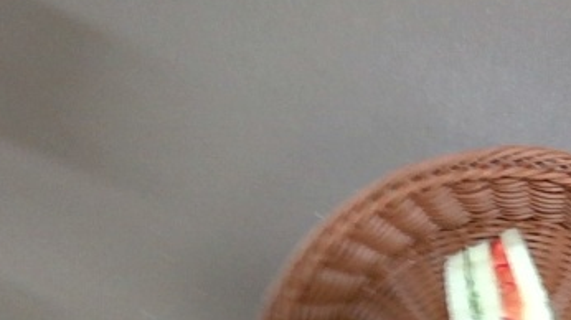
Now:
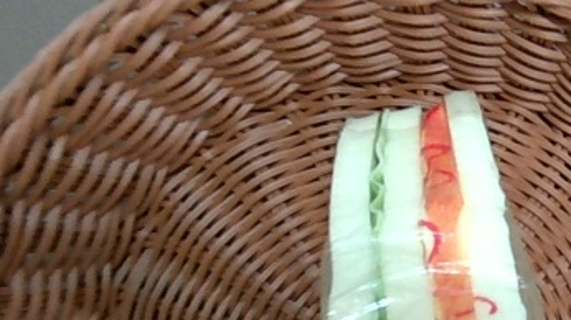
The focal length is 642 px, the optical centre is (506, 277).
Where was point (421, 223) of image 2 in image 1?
[503, 319]
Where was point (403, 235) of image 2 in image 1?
out of view
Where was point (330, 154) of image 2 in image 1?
[440, 277]
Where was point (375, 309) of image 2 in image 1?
out of view
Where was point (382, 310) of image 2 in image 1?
out of view
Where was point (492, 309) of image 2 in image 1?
out of view
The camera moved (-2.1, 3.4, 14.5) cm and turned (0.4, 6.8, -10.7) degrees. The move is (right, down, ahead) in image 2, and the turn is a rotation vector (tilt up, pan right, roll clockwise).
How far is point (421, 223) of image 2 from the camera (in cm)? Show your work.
Match in image 1: (503, 319)
Lens distortion: small
Corrected for the turn = (503, 319) rotated by (-0.4, -6.8, 10.7) degrees = (419, 315)
Shift in y = 315 - 223 = 92 px
Pixels from centre = 315 - 277 = 38 px
Depth = (focal length * move down - pixels from centre * move ahead) / shift = (642 * 3.4 - 38 * 14.5) / 92 = (2182.8 - 551) / 92 = 1631.8 / 92 = 17.7 cm
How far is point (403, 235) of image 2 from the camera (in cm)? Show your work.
Match in image 1: out of view, so can't triangulate
Depth ~ 16.8 cm
